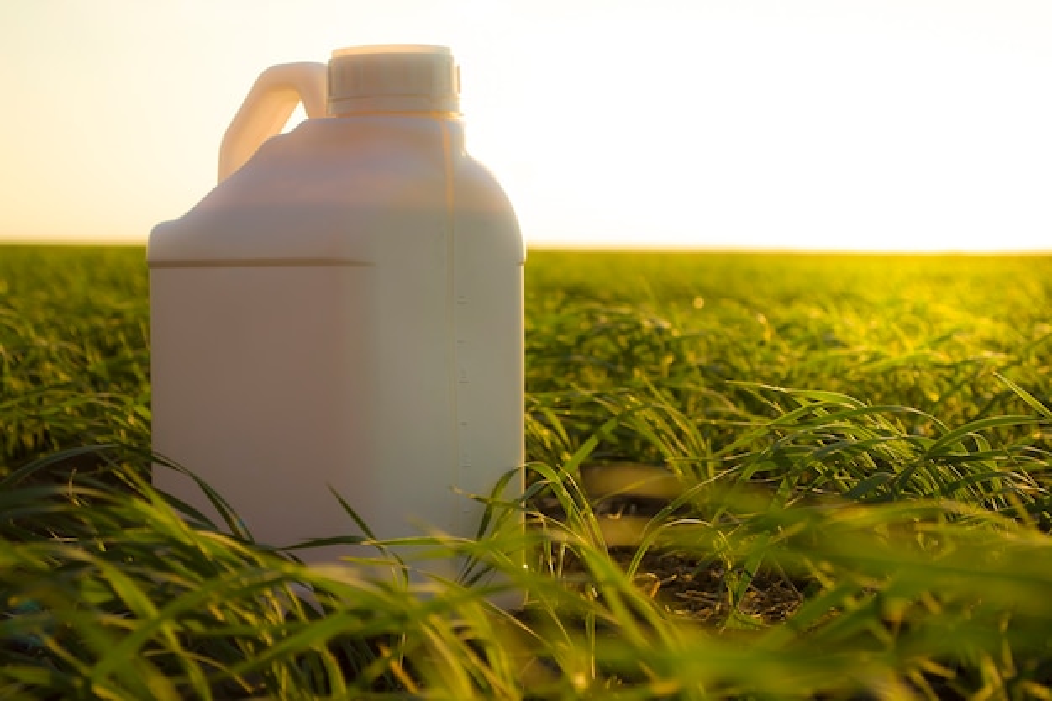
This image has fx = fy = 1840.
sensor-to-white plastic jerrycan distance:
91.2 centimeters.
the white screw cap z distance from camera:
95.7 centimeters.
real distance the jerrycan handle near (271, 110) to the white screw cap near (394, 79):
11.7 centimeters.
